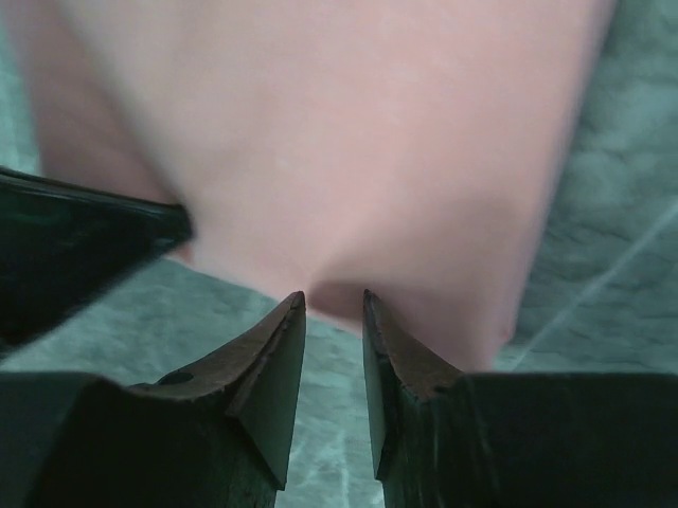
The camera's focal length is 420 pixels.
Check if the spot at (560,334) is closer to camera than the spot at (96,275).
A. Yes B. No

A

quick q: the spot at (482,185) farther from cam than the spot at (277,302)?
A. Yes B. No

B

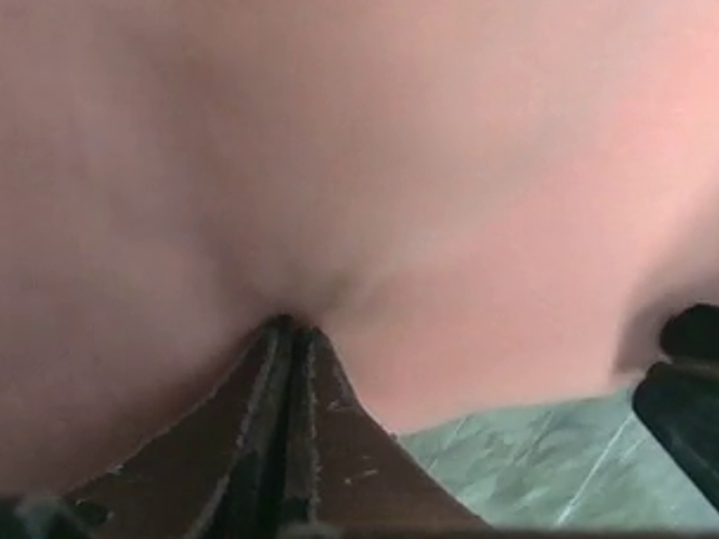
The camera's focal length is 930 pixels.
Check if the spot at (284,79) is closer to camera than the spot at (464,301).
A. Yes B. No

A

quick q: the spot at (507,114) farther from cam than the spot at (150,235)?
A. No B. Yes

B

